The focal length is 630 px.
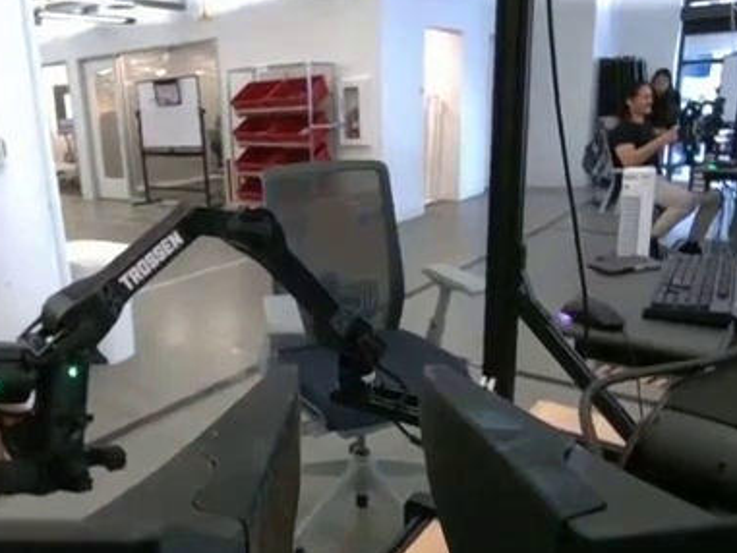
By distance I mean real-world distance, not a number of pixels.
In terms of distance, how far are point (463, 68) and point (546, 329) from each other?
5.83 m

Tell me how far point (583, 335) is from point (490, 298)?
0.40 meters

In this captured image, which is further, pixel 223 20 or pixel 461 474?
pixel 223 20

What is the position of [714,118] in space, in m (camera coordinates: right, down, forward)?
(2.352, -1.077, 4.506)

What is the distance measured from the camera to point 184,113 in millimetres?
5586

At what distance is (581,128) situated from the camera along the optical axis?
5.30 m

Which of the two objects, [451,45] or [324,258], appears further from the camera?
[451,45]

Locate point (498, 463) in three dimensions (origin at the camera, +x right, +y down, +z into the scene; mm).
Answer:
(15, 22, 77)

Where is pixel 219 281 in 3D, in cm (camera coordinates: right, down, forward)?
(-113.8, 3.8, 468.4)

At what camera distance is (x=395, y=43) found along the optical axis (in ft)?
18.82

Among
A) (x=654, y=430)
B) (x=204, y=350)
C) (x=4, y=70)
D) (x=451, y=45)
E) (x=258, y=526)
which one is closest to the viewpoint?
(x=258, y=526)

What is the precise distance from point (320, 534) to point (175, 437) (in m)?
0.85

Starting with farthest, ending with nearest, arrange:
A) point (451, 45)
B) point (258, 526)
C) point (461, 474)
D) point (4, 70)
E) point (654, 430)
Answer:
point (451, 45), point (4, 70), point (654, 430), point (461, 474), point (258, 526)

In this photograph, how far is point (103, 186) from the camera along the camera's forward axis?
224.34 inches

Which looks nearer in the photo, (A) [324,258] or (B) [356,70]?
(A) [324,258]

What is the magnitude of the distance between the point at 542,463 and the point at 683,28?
592.0 centimetres

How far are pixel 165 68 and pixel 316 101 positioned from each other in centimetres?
144.3

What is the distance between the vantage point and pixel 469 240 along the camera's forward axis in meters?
5.10

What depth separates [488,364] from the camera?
33.75 inches

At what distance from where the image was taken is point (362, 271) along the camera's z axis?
7.015ft

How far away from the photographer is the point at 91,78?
5.50 m

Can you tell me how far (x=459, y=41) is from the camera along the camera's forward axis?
6142 millimetres

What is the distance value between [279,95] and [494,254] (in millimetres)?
5050
